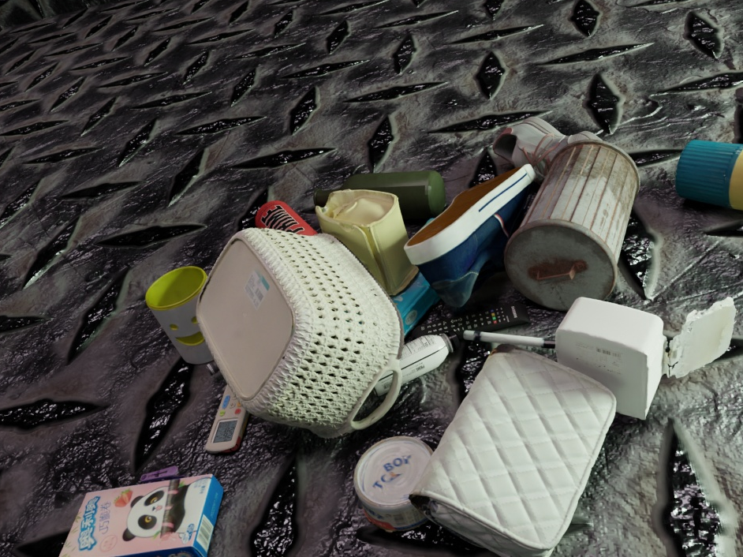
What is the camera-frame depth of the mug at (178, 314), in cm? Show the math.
Opposite edges: (185, 266), (191, 364)
True size parallel to the image plane ≈ 13.0 cm
Size in the image = √((191 − 185)² + (364 − 266)²) = 98 px
Focal length ≈ 720 px
Depth = focal length × true size ÷ size in the image = 720 × 13.0 ÷ 98 = 95.5 cm
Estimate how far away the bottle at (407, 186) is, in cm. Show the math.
Opposite edges: (313, 200), (445, 194)
True size parallel to the image plane ≈ 20.3 cm
Size in the image = √((445 − 313)² + (200 − 194)²) = 132 px
Depth = focal length × true size ÷ size in the image = 720 × 20.3 ÷ 132 = 110.7 cm
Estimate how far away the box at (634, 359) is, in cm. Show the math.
Opposite edges: (554, 339), (731, 339)
True size parallel to the image plane ≈ 17.6 cm
Size in the image = 731 − 554 = 177 px
Depth = focal length × true size ÷ size in the image = 720 × 17.6 ÷ 177 = 71.6 cm
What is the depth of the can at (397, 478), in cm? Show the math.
Opposite edges: (394, 436), (394, 531)
True size parallel to the image plane ≈ 9.4 cm
Size in the image = 531 − 436 = 95 px
Depth = focal length × true size ÷ size in the image = 720 × 9.4 ÷ 95 = 71.2 cm
